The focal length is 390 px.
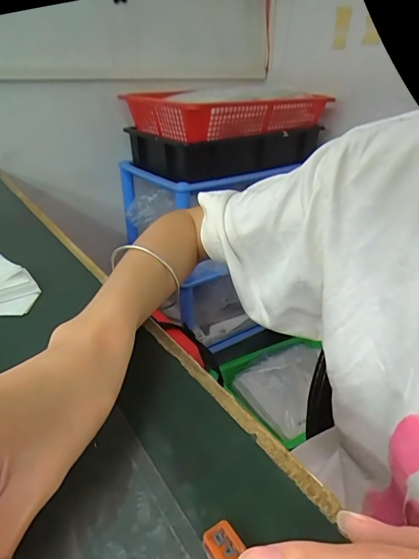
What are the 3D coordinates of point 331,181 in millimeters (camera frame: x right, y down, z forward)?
(78, -63, 252)

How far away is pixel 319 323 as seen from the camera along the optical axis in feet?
1.124

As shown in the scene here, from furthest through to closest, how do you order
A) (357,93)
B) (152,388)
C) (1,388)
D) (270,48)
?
(270,48)
(357,93)
(152,388)
(1,388)

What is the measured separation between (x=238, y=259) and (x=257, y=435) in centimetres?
15.9

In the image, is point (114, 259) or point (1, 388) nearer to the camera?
point (1, 388)

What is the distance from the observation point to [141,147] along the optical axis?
84.2 centimetres

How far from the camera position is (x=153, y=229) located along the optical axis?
0.345m

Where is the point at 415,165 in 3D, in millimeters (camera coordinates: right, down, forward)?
(113, -62, 216)

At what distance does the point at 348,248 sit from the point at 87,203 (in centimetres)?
98.3

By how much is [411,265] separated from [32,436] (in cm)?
21.6

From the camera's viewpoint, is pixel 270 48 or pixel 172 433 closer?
pixel 172 433

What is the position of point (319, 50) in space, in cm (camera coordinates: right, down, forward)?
(25.1, -52.1, 89.5)

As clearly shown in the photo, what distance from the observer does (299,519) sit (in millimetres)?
173

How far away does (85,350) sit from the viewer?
0.193 metres

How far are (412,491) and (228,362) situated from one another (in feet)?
2.682

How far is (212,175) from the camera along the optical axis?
77.1cm

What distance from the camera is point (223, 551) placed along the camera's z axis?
15.7cm

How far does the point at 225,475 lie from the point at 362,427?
15.2 centimetres

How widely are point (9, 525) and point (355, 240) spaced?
23.3 centimetres

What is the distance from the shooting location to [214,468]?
197mm

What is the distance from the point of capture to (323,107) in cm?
88.7

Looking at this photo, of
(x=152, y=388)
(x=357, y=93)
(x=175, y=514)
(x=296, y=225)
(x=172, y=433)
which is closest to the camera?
(x=175, y=514)
